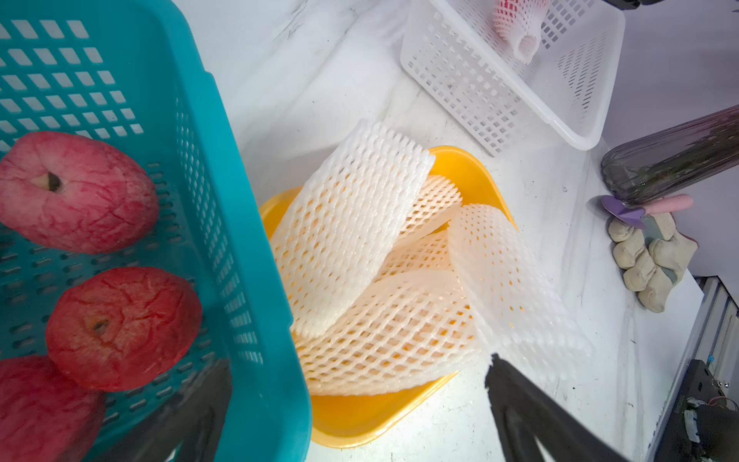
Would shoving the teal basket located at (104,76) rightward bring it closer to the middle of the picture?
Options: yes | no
yes

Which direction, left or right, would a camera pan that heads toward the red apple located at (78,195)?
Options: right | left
left

